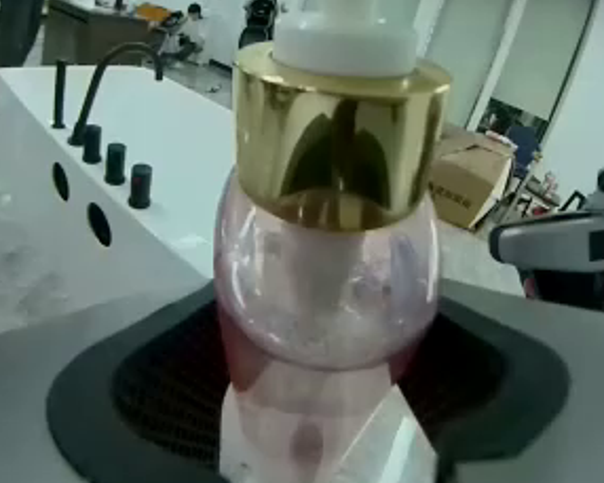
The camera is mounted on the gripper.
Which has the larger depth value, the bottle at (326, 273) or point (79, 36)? point (79, 36)
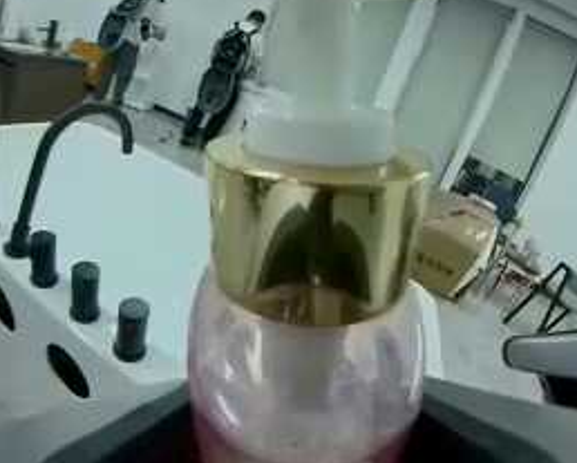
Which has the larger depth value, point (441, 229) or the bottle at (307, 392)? point (441, 229)
